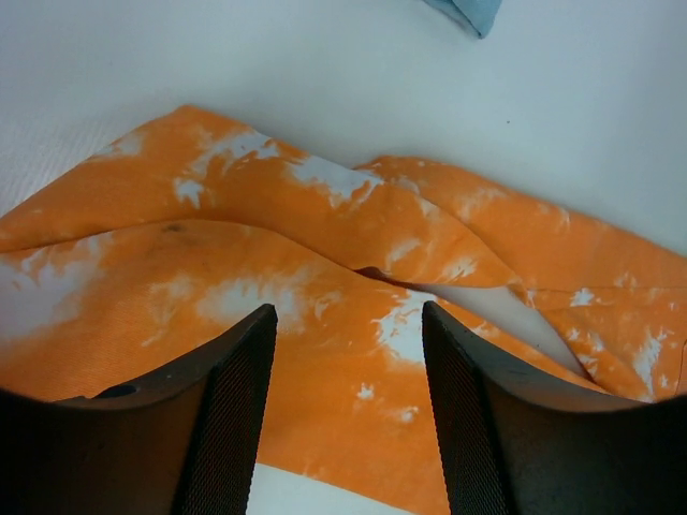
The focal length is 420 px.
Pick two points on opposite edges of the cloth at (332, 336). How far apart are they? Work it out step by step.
True span ≈ 22.6 cm
Edge pixels: (292, 471), (387, 157)
Span in pixels = √((387 − 292)² + (471 − 157)²) = 328 px
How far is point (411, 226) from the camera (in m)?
0.273
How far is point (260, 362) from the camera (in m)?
0.123
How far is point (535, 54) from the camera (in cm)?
35.4
